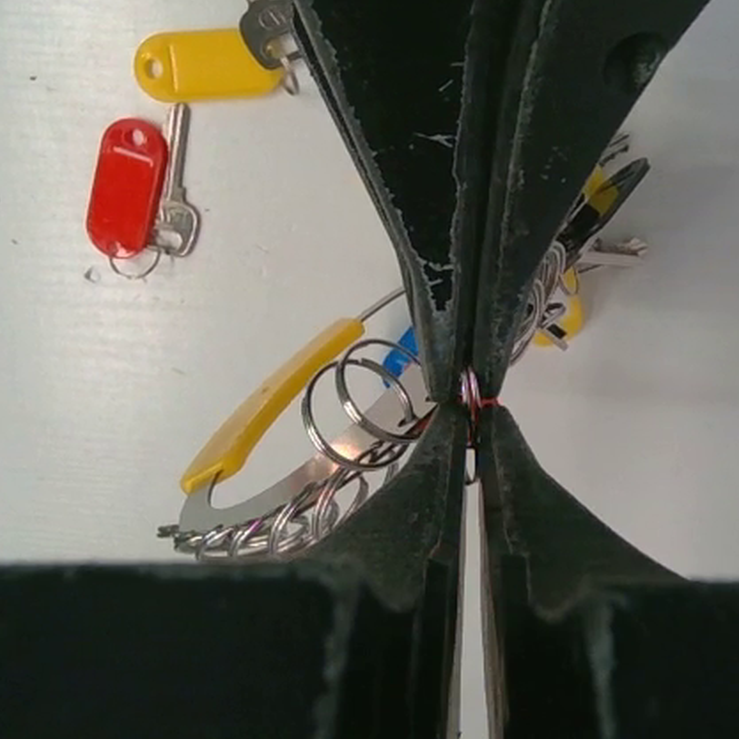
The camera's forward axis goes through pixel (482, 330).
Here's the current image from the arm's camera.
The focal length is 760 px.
How many centimetres is the yellow-tagged key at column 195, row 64 from the camera along each axis? The axes are x right, y down, z forward; give signed x, y, z.
(-9.4, -8.8, 25.0)
camera frame is x right, y down, z forward. where is the red tag, in centimetres?
(-11.8, -6.3, 25.8)
